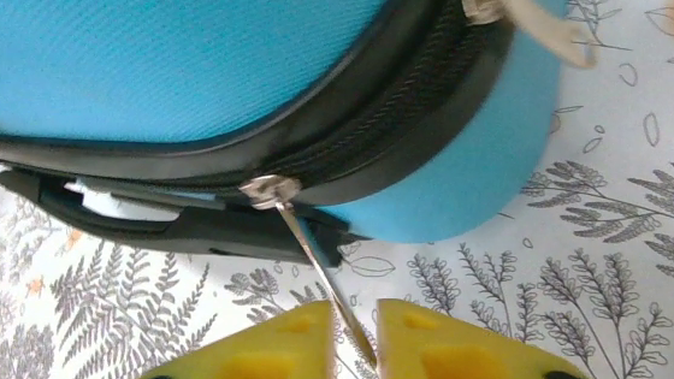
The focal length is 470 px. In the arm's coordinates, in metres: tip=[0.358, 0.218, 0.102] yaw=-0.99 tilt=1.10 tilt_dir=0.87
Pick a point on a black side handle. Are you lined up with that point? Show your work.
Black side handle: at (242, 231)
Spot straight below the gripper: (483, 373)
Offset right in the image ~ -0.050 m
Offset up in the image ~ 0.037 m
Image right, in the arm's axes = (cos(yaw), sin(yaw)) = (cos(-0.99), sin(-0.99)) = (0.549, -0.836)
Image up, in the arm's axes = (-sin(yaw), cos(yaw)) = (0.836, 0.549)
Move = offset right * image right + offset up * image up = -0.050 * (0.549, -0.836) + 0.037 * (0.836, 0.549) = (0.003, 0.062) m
Target = tip + move = (0.358, 0.218) + (0.003, 0.062) = (0.361, 0.280) m
Distance to move = sqrt(0.003**2 + 0.062**2) = 0.062 m
Lined up (within 0.02 m)? 0.062 >= 0.02, so no
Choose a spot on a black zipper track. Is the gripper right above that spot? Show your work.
Black zipper track: at (426, 81)
Spot straight below the gripper: (483, 373)
Offset right in the image ~ 0.026 m (as if seen from straight overhead; perspective puts the point's pixel left of the landing spot)
Offset up in the image ~ 0.038 m
Image right, in the arm's axes = (cos(yaw), sin(yaw)) = (cos(-0.99), sin(-0.99)) = (0.549, -0.836)
Image up, in the arm's axes = (-sin(yaw), cos(yaw)) = (0.836, 0.549)
Move = offset right * image right + offset up * image up = 0.026 * (0.549, -0.836) + 0.038 * (0.836, 0.549) = (0.046, -0.001) m
Target = tip + move = (0.358, 0.218) + (0.046, -0.001) = (0.404, 0.217) m
Distance to move = sqrt(0.046**2 + (-0.001)**2) = 0.046 m
Lined up (within 0.02 m)? 0.046 >= 0.02, so no
